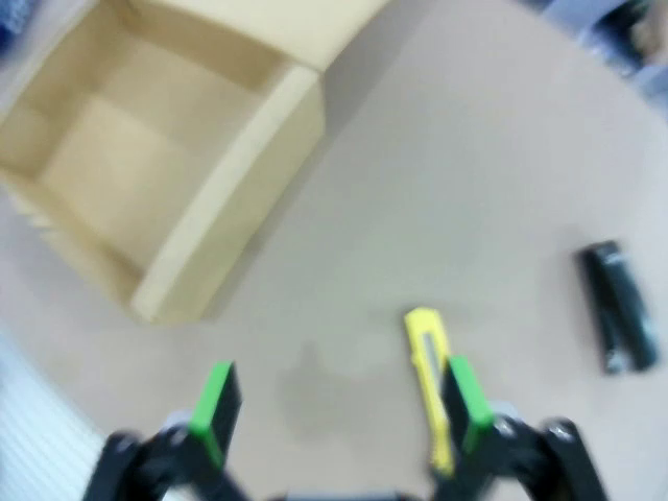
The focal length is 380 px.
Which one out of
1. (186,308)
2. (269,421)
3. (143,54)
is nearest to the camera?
(186,308)

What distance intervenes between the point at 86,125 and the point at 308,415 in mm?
334

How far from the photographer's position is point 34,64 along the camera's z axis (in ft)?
0.69

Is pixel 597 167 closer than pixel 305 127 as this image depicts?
No

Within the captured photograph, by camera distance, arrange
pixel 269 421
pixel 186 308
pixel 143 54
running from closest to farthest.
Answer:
pixel 186 308 → pixel 269 421 → pixel 143 54

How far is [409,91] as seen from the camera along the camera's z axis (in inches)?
11.68

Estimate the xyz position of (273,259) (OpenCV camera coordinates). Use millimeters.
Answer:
(-46, 1, 281)

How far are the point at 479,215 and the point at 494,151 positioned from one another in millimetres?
59

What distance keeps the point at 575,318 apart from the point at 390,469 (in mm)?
197

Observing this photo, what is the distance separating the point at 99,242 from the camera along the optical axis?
275mm

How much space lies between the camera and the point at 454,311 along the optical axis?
0.28m

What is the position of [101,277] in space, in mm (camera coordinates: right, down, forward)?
(-147, 12, 207)

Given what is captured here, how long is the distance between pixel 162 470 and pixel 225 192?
15.0 cm

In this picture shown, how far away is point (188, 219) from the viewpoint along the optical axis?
0.641 ft

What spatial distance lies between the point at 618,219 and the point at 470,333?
0.19m

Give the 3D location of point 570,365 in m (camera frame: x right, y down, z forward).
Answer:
(0.200, 0.091, 0.269)

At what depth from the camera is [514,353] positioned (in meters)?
0.27

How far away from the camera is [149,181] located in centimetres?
28.7

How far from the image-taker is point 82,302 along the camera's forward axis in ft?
0.92

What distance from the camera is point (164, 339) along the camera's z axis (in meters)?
0.28

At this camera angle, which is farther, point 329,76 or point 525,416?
point 329,76

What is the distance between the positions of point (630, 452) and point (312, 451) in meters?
0.32

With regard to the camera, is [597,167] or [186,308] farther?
[597,167]
